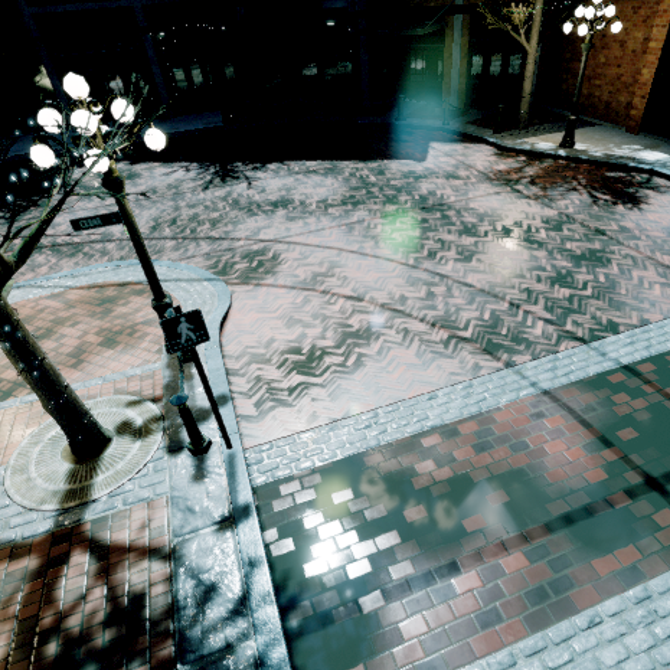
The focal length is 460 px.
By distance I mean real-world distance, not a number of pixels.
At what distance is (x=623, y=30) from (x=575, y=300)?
12286 millimetres

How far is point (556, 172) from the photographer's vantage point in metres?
13.0

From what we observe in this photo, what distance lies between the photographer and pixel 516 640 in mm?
3697

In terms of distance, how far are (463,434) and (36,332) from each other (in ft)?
24.3

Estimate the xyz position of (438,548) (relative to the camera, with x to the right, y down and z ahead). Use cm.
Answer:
(106, 217, 446)

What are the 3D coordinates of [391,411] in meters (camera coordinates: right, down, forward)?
(0.77, 1.04, 6.10)

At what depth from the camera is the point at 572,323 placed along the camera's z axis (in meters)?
7.25

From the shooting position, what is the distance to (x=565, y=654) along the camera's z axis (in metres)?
3.56

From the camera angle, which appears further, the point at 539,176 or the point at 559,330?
the point at 539,176

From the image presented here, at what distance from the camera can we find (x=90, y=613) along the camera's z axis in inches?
167

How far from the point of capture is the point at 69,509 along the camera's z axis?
5.21 m

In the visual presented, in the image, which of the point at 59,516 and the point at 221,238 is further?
the point at 221,238

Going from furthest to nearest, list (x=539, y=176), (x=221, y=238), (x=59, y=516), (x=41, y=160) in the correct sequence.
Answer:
(x=539, y=176), (x=221, y=238), (x=41, y=160), (x=59, y=516)

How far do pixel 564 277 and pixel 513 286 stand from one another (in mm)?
1003

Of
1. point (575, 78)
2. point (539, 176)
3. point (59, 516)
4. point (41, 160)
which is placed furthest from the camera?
point (575, 78)

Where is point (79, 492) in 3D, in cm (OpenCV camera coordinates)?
(-292, 182, 538)

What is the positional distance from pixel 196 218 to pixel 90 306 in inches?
172

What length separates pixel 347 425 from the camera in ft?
19.6

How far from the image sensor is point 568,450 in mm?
5257

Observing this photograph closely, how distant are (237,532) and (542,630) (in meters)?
3.04

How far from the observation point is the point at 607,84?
615 inches

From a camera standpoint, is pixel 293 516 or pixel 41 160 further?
pixel 41 160

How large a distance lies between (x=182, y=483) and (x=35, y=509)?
1.61 meters
